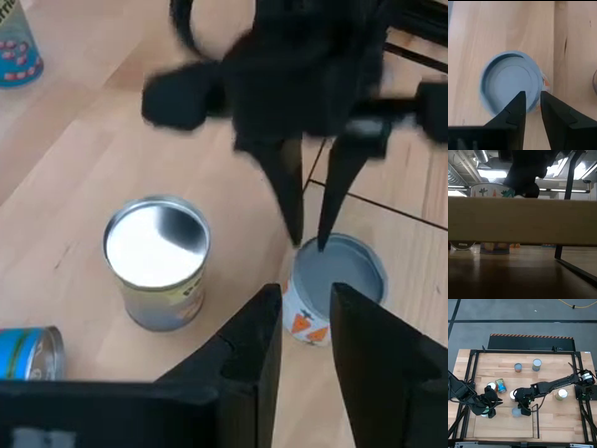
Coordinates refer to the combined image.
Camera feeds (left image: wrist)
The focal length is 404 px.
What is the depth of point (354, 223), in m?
0.357
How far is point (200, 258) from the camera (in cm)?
25.9
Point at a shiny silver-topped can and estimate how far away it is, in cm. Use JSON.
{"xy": [157, 247], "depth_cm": 25.8}
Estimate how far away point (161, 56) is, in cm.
48.6
